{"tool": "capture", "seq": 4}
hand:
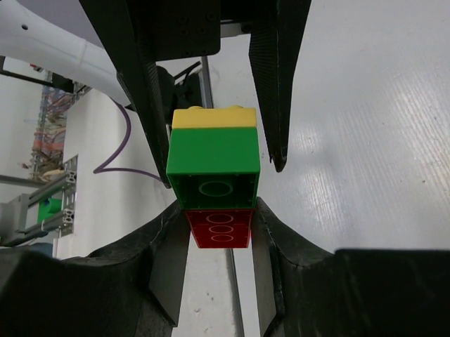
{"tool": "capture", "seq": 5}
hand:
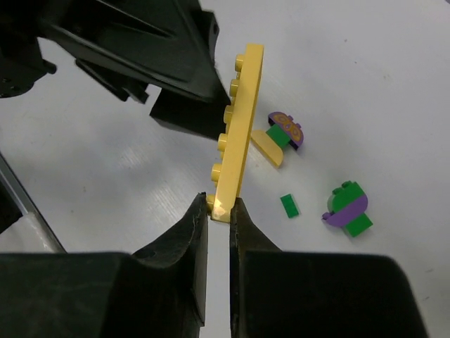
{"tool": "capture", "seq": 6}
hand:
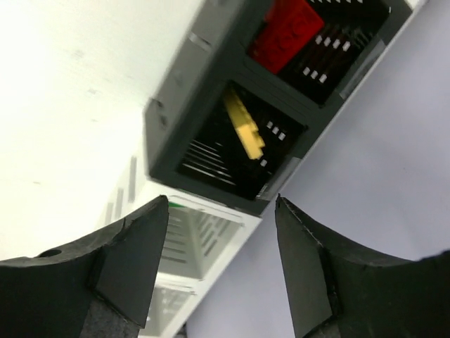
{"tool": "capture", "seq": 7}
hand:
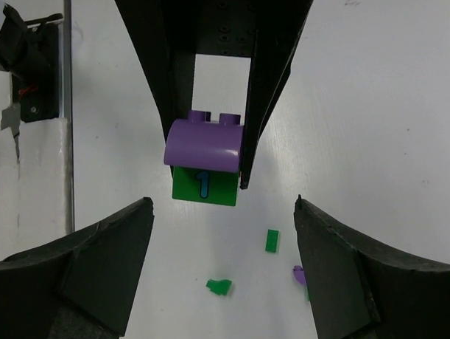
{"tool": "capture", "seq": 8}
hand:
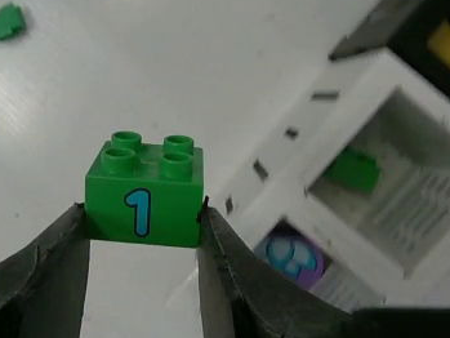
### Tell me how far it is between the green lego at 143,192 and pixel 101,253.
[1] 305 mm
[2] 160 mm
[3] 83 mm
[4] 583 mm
[1]

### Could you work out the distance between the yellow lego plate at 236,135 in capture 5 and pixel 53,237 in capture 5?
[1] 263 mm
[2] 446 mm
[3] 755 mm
[2]

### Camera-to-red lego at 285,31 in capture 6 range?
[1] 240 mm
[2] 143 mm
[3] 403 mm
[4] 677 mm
[1]

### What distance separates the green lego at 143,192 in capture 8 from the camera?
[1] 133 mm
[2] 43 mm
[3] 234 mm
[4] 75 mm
[1]

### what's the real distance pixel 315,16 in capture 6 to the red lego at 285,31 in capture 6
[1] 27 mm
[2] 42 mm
[1]

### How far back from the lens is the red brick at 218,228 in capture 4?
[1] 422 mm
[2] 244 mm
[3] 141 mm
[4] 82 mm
[3]

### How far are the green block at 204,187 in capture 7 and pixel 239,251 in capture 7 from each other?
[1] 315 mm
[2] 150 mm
[1]

